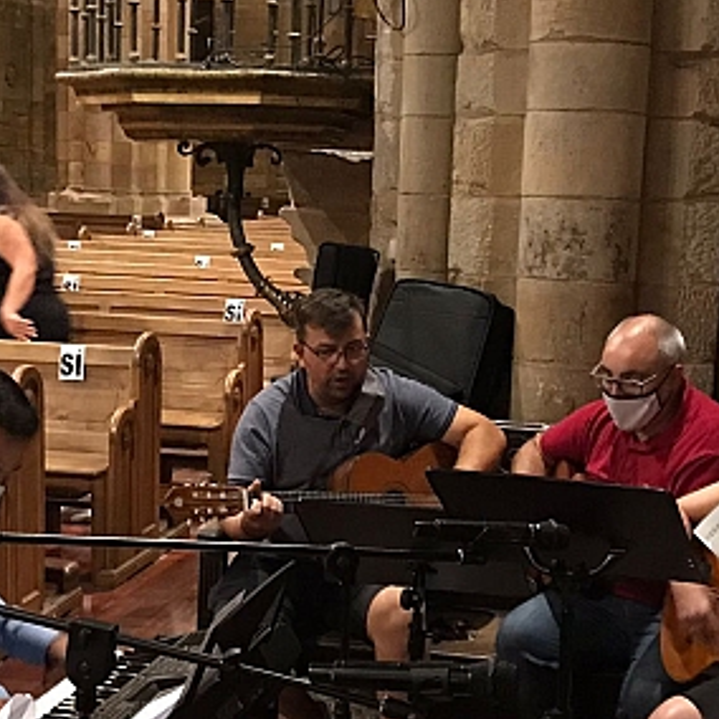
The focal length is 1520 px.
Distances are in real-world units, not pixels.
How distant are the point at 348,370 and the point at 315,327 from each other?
15 cm

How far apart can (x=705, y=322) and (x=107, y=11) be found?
112 inches

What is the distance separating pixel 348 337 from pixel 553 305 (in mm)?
1044

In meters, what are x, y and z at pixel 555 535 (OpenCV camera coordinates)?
(0.37, 0.33, 2.83)

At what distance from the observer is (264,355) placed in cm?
806

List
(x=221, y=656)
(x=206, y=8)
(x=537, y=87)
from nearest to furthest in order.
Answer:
(x=221, y=656) → (x=537, y=87) → (x=206, y=8)

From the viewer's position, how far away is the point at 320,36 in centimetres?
649

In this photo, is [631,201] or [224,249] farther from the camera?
[224,249]

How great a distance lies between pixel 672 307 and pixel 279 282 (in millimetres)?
4920

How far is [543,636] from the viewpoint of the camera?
3986 mm

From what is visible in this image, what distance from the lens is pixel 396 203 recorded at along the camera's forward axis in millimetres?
5775

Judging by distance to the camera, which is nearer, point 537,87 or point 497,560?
point 497,560

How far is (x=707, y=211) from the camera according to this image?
512 cm

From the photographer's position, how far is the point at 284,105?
6159 millimetres

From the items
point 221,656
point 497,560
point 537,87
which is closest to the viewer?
point 221,656

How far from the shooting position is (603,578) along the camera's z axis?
3.18 m

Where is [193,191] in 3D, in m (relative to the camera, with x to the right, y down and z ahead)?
(-2.03, -2.05, 18.72)

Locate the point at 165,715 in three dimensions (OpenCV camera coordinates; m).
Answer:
(-0.29, 0.54, 2.27)

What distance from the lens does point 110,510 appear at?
19.6ft

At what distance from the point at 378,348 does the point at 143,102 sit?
62.3 inches

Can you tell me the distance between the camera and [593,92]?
195 inches

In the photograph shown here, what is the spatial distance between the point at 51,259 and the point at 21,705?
460cm

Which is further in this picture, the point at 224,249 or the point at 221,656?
the point at 224,249
